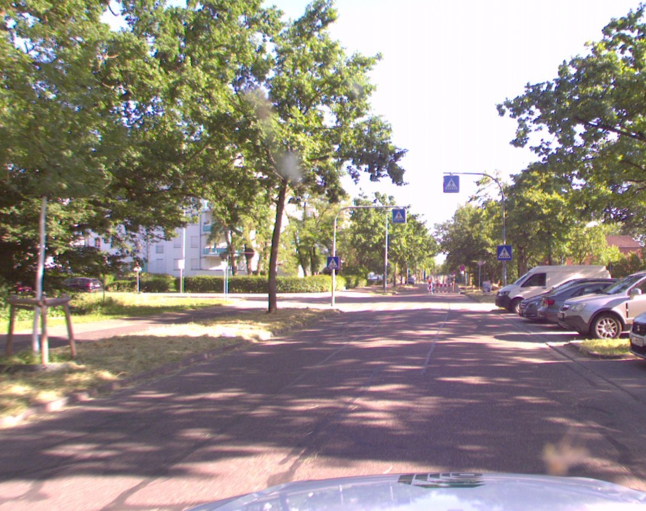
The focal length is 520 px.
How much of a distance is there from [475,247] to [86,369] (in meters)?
52.1

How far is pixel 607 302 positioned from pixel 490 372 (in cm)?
556

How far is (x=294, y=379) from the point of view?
800cm

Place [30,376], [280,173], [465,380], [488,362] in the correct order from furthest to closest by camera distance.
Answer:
[280,173] → [488,362] → [30,376] → [465,380]

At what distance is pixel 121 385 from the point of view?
27.8ft

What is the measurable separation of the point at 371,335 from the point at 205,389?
665cm

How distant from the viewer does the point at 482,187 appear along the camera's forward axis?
33873 millimetres

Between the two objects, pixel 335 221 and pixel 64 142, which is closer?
pixel 64 142

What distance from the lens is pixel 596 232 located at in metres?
53.7

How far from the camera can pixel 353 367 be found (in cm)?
876

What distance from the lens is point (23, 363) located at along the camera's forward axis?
345 inches

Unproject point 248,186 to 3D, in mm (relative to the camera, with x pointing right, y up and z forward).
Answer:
(-3125, 3102, 25289)

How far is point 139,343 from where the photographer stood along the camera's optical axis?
11986 mm

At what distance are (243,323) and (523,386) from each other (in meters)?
11.9

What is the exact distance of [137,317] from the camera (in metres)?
19.9

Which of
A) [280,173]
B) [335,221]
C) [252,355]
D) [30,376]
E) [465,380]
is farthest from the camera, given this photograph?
[335,221]

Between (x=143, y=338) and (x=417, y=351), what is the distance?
676cm

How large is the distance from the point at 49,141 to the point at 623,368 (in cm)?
956

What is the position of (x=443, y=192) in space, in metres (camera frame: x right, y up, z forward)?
(6.09, 3.09, 24.88)

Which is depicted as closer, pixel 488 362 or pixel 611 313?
pixel 488 362

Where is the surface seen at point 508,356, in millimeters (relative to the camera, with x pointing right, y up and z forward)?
(3583, -1908, 9323)

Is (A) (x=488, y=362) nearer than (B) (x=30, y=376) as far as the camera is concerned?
No

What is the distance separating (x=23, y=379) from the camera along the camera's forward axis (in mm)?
7800
